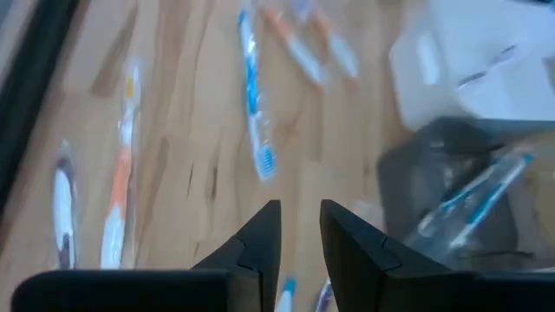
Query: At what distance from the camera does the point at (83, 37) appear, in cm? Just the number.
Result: 25.4
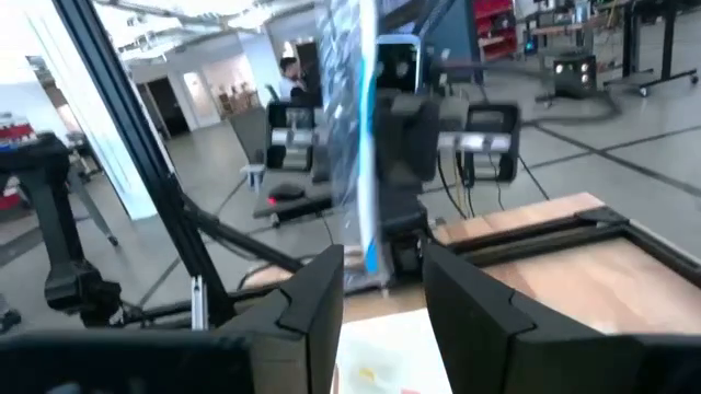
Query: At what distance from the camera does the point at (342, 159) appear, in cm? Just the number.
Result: 17.9
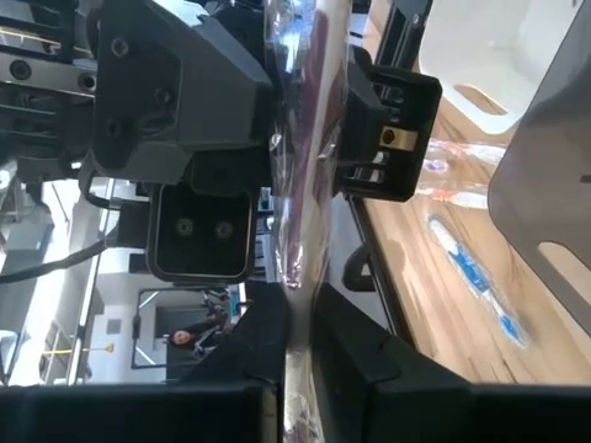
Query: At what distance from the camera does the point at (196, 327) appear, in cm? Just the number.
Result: 396.1
